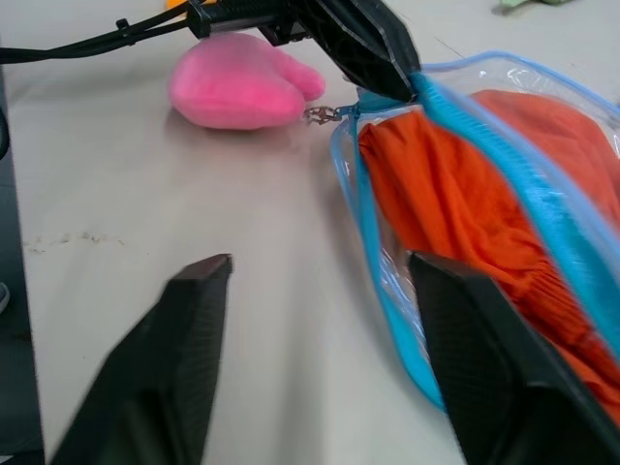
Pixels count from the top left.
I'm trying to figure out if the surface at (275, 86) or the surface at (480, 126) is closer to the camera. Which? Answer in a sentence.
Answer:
Looking at the surface at (275, 86) and the surface at (480, 126), what sits nearer the lens is the surface at (480, 126).
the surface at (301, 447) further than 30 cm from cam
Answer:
no
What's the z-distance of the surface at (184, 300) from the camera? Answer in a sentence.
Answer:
From the lens, the surface at (184, 300) is about 7.1 cm away.
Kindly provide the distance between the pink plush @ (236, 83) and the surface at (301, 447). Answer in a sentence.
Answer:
The distance separating the pink plush @ (236, 83) and the surface at (301, 447) is roughly 20.0 cm.
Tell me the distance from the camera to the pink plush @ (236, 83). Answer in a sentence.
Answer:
Relative to the camera, the pink plush @ (236, 83) sits at a depth of 23.4 cm.
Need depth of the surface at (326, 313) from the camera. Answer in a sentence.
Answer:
As far as I can tell, the surface at (326, 313) is 19.9 cm from the camera.
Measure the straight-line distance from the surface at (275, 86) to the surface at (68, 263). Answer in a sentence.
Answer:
In the real scene, the surface at (275, 86) and the surface at (68, 263) are separated by 15.7 cm, point to point.
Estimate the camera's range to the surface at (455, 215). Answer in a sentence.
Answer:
The distance between the lens and the surface at (455, 215) is 18.4 cm.
